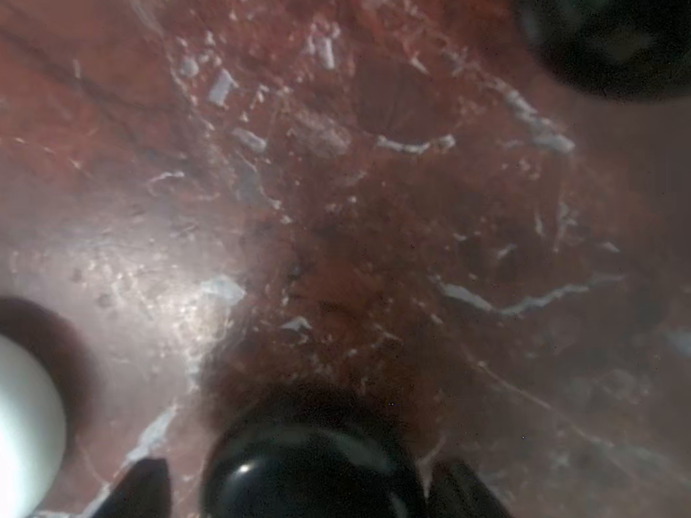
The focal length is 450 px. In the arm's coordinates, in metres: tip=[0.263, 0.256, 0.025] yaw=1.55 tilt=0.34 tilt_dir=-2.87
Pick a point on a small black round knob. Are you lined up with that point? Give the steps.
Small black round knob: at (314, 490)
Where the gripper would land: (298, 480)
Gap right in the picture ~ 0.004 m
Gap up in the picture ~ 0.001 m
Picture right, in the arm's axes = (cos(yaw), sin(yaw)) = (cos(1.55), sin(1.55)) = (0.021, 1.000)
Picture up, in the arm's axes = (-sin(yaw), cos(yaw)) = (-1.000, 0.021)
Move = gap right * picture right + gap up * picture up = 0.004 * (0.021, 1.000) + 0.001 * (-1.000, 0.021) = (-0.001, 0.004) m
Target = tip + move = (0.263, 0.256) + (-0.001, 0.004) = (0.262, 0.260) m
Length of the move = sqrt((-0.001)**2 + 0.004**2) = 0.004 m
Lined up (within 0.02 m)? 0.004 < 0.02, so yes
